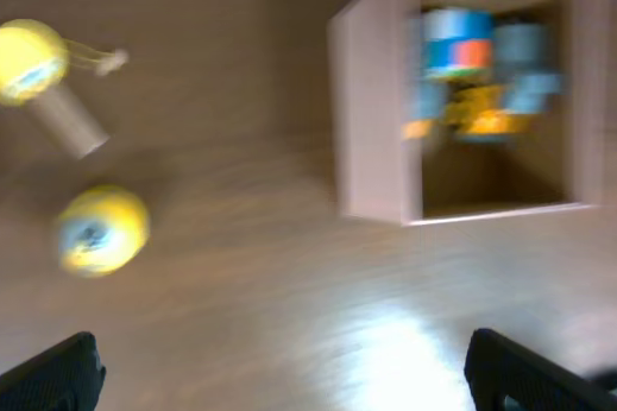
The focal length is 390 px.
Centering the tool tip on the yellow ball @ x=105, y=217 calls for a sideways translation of 125 millimetres left.
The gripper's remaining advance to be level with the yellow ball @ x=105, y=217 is 165 millimetres.
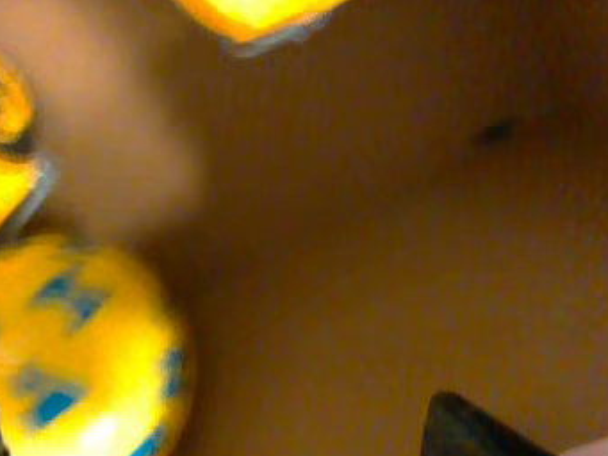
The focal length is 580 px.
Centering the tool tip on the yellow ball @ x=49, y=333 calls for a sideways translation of 36 millimetres left.
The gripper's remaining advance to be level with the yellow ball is 29 millimetres.
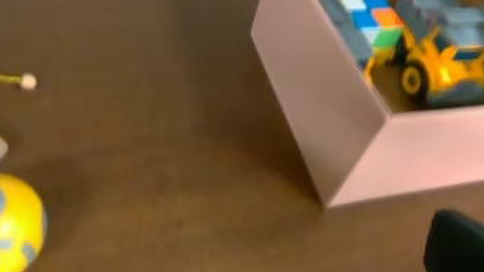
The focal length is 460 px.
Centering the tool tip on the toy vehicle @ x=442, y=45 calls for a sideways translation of 189 millimetres right.
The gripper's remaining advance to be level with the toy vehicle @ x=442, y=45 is 279 millimetres.
